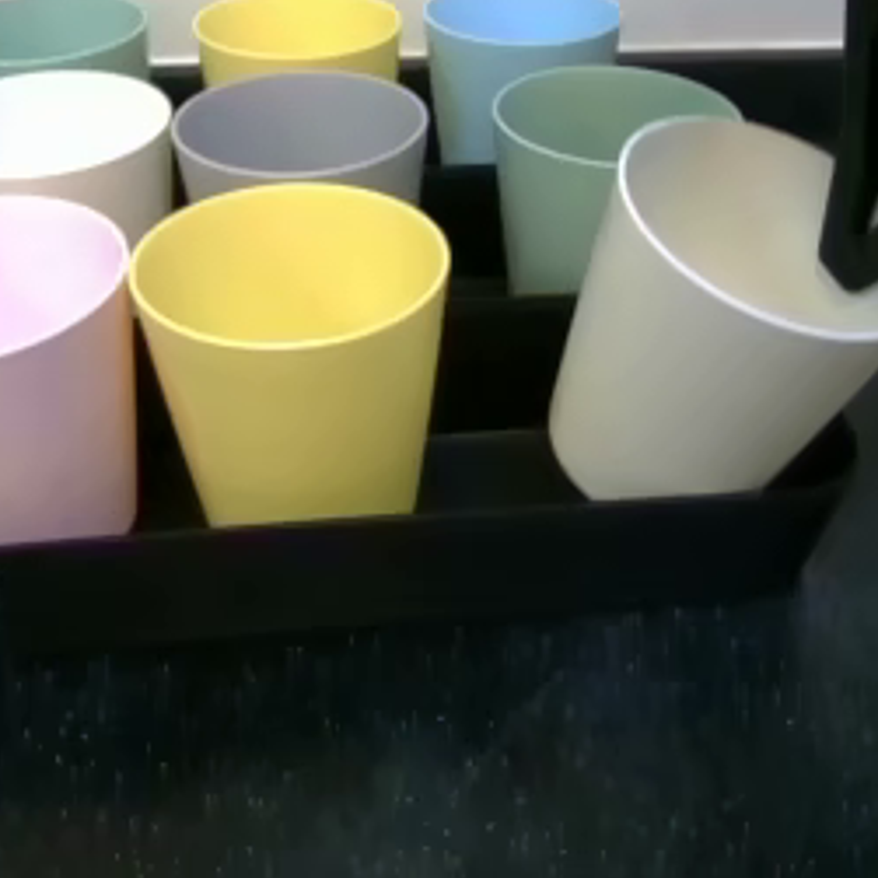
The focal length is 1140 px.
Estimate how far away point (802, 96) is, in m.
0.522
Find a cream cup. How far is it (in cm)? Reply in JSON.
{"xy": [701, 358], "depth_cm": 25.2}
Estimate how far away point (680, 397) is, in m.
0.262
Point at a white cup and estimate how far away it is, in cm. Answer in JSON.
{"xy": [36, 131], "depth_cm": 37.4}
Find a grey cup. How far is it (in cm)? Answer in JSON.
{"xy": [295, 131], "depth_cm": 38.3}
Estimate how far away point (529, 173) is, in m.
0.347
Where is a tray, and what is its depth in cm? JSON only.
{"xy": [295, 564], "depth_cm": 27.5}
